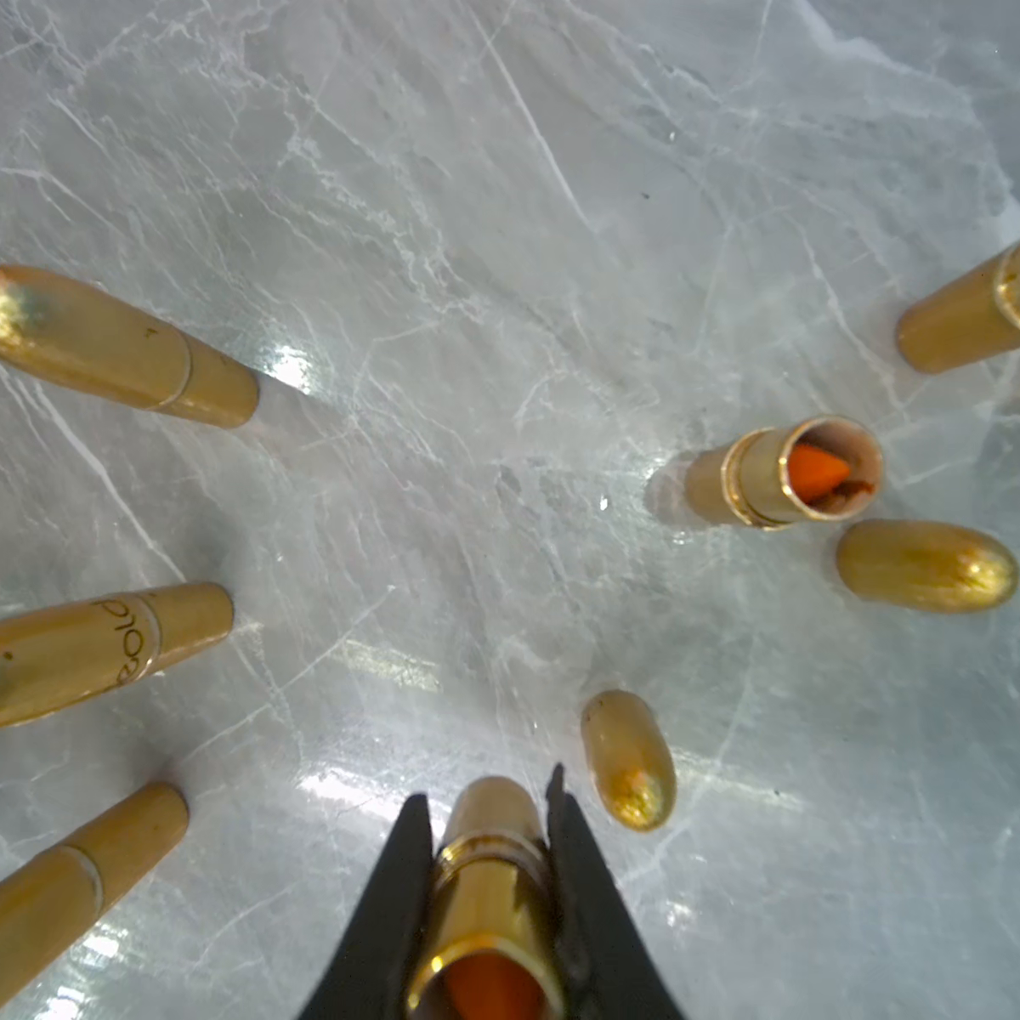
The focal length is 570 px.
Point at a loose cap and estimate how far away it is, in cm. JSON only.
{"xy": [631, 759], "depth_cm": 12.0}
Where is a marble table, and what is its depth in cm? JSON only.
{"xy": [489, 265], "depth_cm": 15.8}
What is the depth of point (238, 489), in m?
0.163
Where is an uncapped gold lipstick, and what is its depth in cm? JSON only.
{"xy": [489, 891], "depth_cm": 7.1}
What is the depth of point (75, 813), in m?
0.165
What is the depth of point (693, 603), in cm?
15.0
